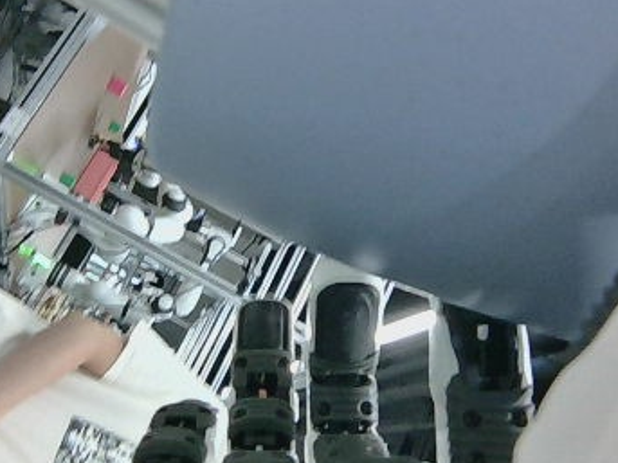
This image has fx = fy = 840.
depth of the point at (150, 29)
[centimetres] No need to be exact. ~60 cm
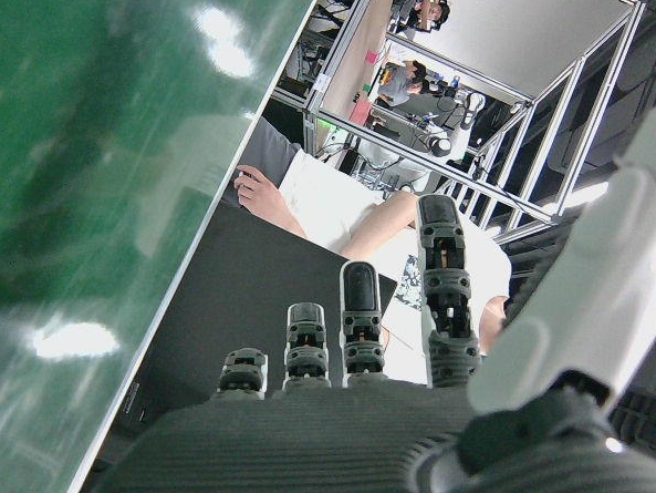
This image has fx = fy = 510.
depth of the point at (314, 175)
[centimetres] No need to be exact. ~128 cm
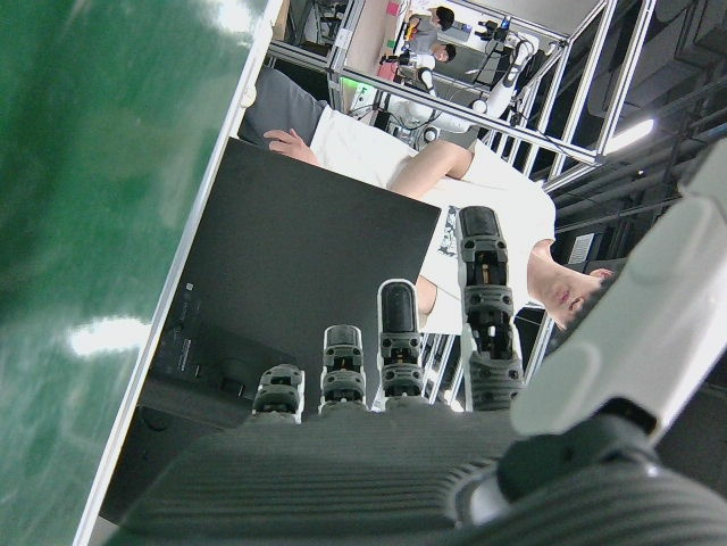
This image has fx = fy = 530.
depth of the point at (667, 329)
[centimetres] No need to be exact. ~7 cm
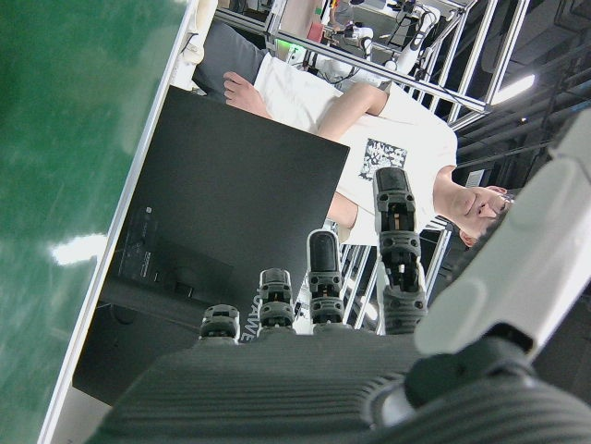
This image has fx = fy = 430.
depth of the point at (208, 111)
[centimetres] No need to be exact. ~58 cm
